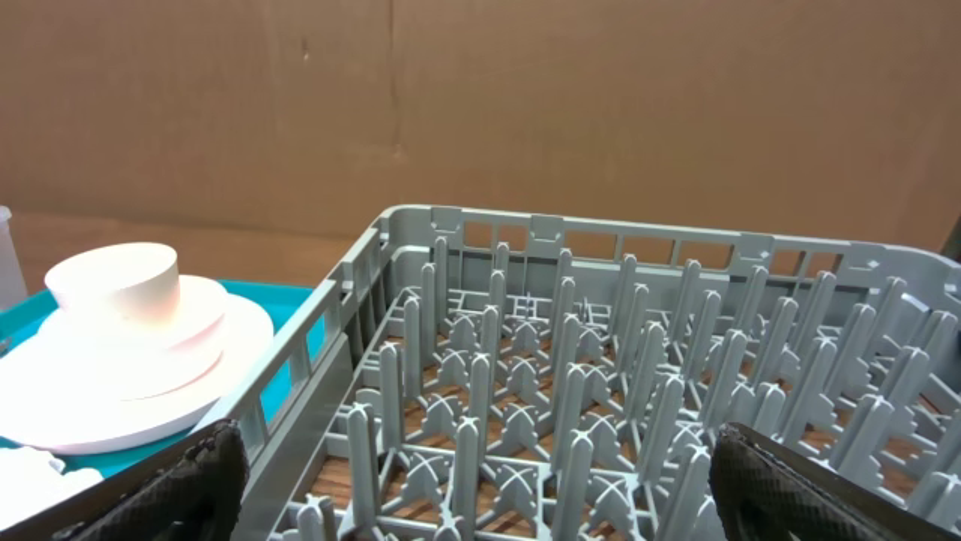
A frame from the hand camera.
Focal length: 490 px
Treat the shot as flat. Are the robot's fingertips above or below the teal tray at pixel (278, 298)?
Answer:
below
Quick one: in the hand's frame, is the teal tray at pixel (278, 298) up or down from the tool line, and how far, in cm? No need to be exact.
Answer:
15 cm down
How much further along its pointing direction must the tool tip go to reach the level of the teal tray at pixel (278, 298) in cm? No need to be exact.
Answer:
roughly 35 cm
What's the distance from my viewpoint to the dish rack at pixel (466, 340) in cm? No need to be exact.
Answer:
roughly 41 cm
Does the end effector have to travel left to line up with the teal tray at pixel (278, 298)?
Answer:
yes
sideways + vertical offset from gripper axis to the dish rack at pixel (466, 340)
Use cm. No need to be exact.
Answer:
1 cm left and 15 cm down
